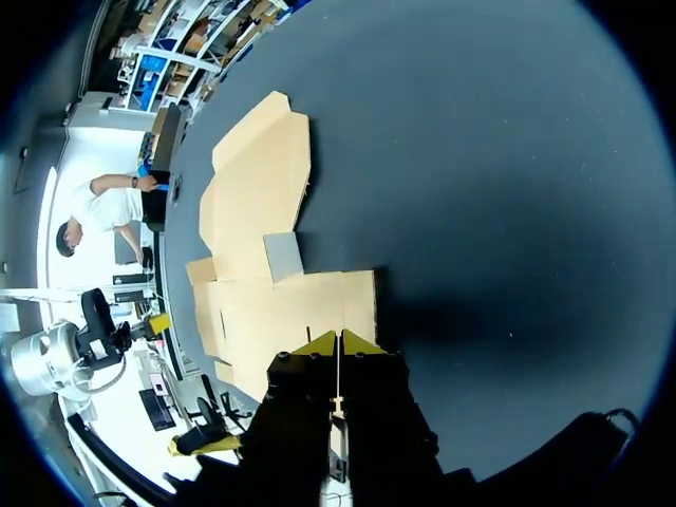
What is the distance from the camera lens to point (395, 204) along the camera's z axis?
0.14 m

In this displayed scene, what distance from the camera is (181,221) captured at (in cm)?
46.0

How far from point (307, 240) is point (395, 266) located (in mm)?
80

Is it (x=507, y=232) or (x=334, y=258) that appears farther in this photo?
(x=334, y=258)

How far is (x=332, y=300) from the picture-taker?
0.17 meters

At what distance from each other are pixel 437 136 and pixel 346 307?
0.442 ft

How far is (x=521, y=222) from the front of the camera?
0.09 meters

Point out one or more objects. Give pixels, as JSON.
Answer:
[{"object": "cardboard", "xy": [265, 232]}]

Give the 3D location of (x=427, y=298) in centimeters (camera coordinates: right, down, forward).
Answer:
(5.3, 2.8, 12.8)

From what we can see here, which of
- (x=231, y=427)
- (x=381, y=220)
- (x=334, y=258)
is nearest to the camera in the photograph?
(x=381, y=220)

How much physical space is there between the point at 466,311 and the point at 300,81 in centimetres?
27.2

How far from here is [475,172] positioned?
0.353ft

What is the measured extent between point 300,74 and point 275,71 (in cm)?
7.6

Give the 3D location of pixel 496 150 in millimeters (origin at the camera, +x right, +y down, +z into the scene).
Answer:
(93, -61, 98)

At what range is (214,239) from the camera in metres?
0.30

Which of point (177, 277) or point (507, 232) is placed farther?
point (177, 277)

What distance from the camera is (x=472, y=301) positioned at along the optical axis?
111mm

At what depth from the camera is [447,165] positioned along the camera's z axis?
118 millimetres
